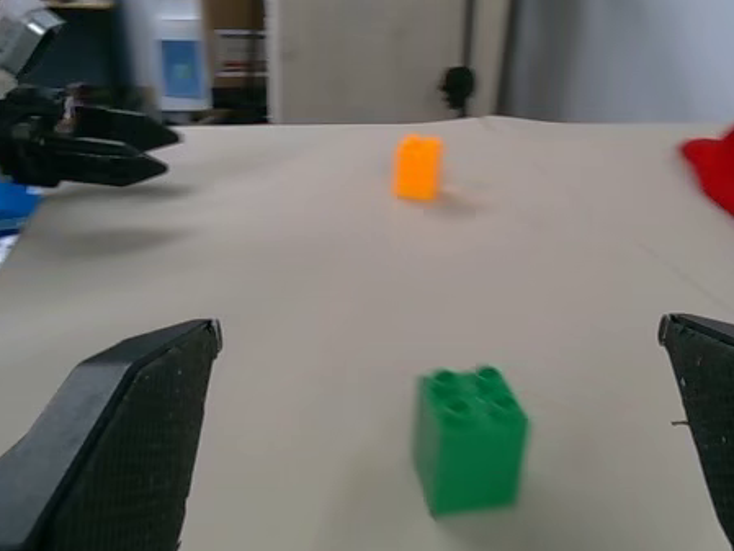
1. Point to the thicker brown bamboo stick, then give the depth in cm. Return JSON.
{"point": null, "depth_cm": null}
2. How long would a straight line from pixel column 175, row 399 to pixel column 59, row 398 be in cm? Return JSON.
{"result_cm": 1.5}
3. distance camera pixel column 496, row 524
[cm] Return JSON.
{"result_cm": 21.7}
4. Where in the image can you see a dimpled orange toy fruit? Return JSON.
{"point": null}
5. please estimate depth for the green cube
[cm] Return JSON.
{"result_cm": 20.8}
